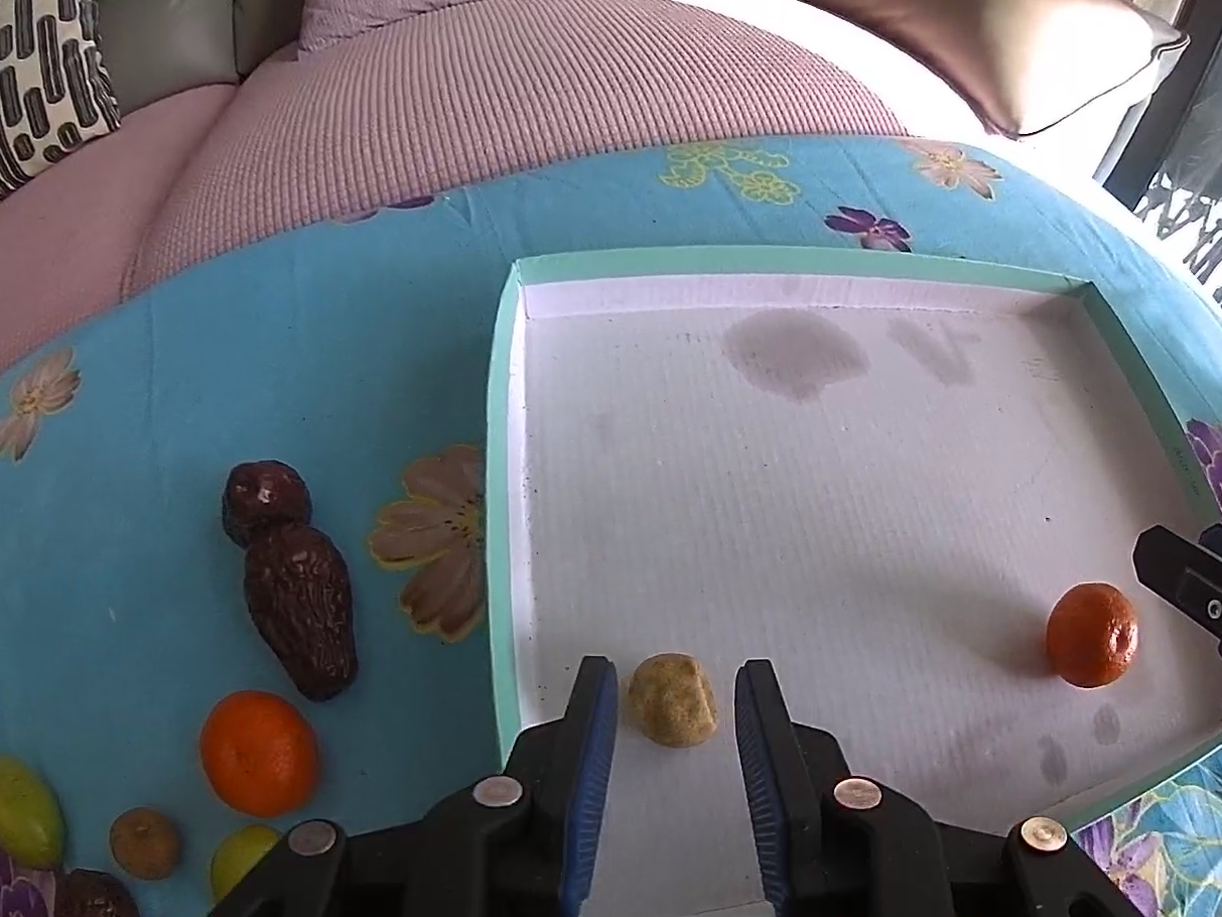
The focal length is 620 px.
A gripper closing on the small brown fruit at [672, 700] needs an opening of about 2.2 cm.
